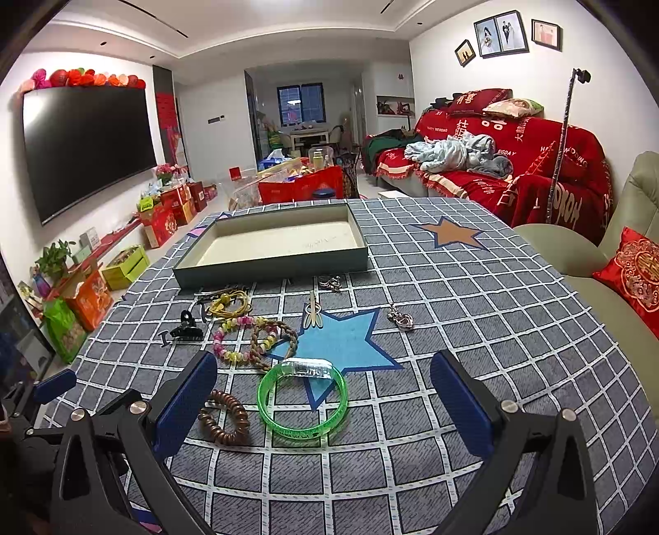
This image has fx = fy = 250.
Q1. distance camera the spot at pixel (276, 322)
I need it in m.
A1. Approximately 0.259 m.

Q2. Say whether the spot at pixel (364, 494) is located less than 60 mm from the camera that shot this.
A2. No.

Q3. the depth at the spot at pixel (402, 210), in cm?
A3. Approximately 54.5 cm.

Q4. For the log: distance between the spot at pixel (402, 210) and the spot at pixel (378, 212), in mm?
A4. Approximately 59 mm.

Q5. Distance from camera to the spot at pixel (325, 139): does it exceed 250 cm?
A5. Yes.

